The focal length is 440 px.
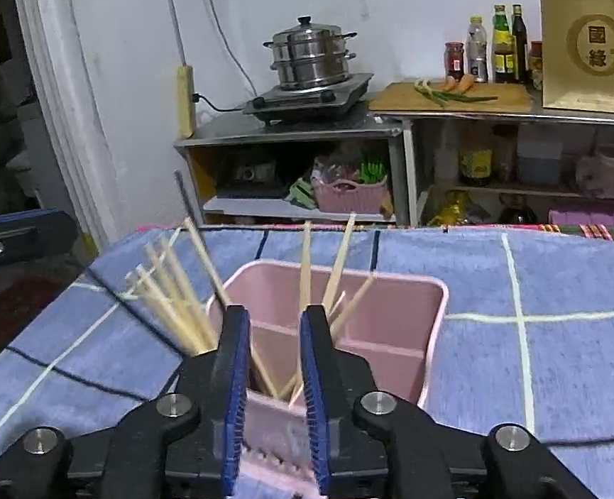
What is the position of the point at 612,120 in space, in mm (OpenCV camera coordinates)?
(760, -291, 846)

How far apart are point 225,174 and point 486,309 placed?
1253 mm

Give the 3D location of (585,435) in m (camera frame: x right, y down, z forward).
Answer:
(0.219, 0.149, 0.269)

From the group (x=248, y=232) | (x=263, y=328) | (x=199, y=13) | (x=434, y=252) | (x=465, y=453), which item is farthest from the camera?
(x=199, y=13)

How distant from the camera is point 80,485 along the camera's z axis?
63mm

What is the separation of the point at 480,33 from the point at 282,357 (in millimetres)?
1373

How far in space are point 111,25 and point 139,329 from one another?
100.6 cm

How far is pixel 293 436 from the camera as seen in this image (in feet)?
0.829

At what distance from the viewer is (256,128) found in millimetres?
1307

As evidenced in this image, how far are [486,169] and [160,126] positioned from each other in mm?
1082

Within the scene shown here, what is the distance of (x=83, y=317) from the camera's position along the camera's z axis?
521mm

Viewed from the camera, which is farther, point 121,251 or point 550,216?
point 550,216

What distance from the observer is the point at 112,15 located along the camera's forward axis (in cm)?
104.9

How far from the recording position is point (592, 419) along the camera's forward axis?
279 mm

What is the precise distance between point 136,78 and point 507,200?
1.306m

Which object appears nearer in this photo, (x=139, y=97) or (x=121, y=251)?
(x=121, y=251)

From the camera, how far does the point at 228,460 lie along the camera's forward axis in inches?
2.83

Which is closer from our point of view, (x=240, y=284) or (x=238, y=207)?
(x=240, y=284)

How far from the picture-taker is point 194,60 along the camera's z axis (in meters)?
1.376

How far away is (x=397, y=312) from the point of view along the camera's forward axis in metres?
0.285

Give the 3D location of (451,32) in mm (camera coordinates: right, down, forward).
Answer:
(510, -726, 1305)

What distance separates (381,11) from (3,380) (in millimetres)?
1512

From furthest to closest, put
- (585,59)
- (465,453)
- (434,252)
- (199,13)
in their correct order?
(199,13)
(585,59)
(434,252)
(465,453)
